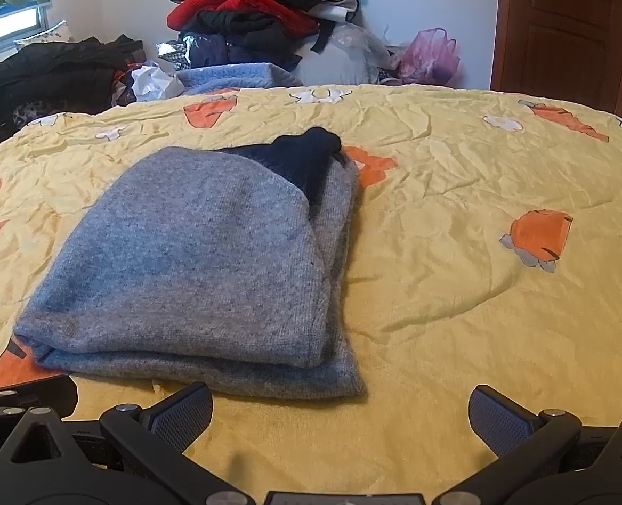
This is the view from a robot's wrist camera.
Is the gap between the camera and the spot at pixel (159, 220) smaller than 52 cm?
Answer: Yes.
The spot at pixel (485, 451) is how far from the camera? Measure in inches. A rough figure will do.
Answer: 6 in.
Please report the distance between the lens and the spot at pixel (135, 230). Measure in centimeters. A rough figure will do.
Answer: 24 cm.
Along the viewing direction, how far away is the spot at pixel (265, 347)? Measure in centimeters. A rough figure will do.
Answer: 17 cm.
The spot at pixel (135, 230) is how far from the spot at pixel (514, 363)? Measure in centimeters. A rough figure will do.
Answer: 24 cm.
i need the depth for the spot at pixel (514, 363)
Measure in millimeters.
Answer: 183 mm.
